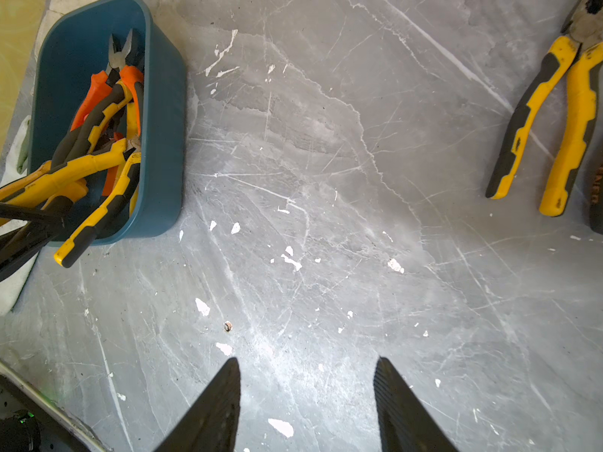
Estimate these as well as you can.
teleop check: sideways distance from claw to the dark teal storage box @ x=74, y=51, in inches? 10.8 in to the left
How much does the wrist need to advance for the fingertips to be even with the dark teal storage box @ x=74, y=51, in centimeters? 29.3 cm
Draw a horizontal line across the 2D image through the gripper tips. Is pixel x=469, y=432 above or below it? below
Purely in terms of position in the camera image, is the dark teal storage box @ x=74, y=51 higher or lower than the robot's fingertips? higher
